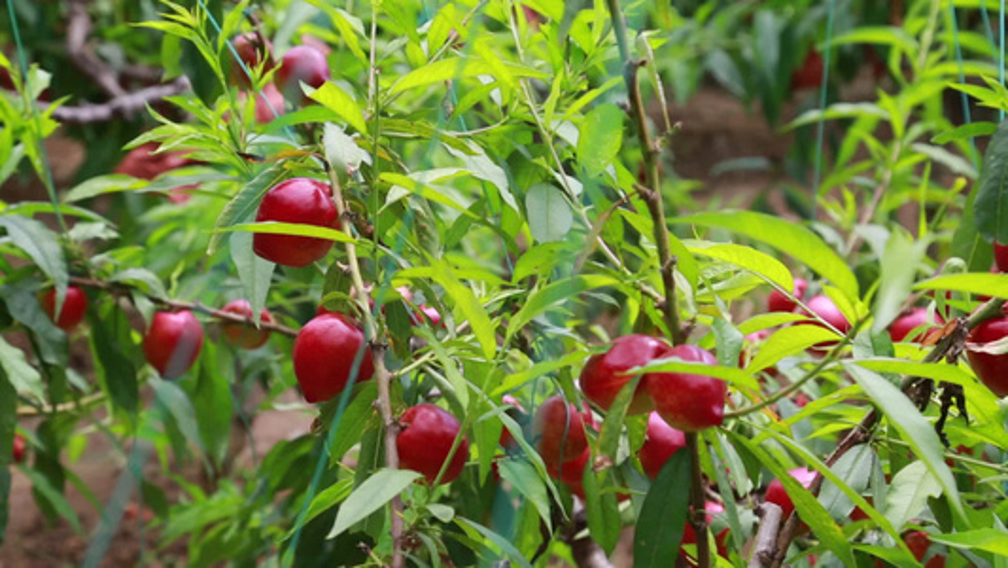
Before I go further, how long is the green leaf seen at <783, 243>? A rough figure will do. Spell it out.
one hundred seventeen millimetres
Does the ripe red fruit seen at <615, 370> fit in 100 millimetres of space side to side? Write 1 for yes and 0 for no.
1
